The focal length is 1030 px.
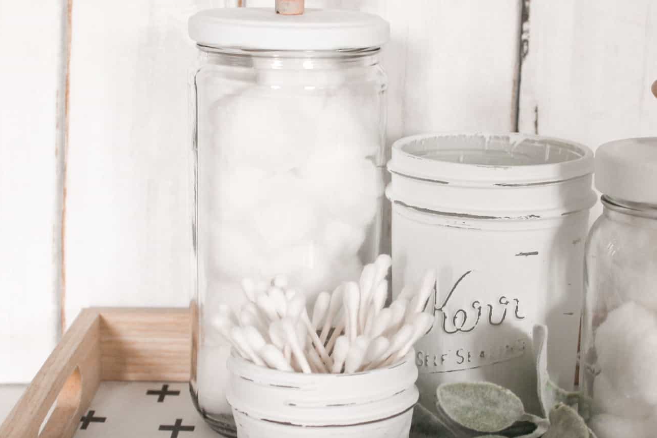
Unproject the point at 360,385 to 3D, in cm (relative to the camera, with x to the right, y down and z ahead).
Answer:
(2, 8, 50)

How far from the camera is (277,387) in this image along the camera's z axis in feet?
1.64

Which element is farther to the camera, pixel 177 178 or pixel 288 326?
pixel 177 178

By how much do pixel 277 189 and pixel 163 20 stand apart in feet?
0.64

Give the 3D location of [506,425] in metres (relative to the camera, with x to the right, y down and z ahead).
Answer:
(0.09, 0.11, 0.53)

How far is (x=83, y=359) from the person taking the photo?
0.68m

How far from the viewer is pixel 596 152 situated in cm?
52

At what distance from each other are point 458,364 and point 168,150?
0.28m

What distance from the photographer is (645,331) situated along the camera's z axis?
1.63 ft

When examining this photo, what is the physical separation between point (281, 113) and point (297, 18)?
5 centimetres

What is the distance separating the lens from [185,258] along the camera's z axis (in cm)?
76

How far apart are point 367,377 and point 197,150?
0.67 ft

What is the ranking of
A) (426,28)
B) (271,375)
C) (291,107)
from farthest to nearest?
1. (426,28)
2. (291,107)
3. (271,375)

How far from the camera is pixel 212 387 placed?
626 mm

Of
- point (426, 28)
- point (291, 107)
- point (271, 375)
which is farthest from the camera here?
point (426, 28)

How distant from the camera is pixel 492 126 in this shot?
734 millimetres

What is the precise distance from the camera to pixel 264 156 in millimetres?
595

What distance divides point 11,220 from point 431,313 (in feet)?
1.12

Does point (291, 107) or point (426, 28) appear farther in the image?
point (426, 28)

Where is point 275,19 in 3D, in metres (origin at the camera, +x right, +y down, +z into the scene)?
(-0.03, -0.11, 0.58)

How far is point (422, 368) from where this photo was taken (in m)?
0.59

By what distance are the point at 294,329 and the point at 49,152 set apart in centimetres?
31
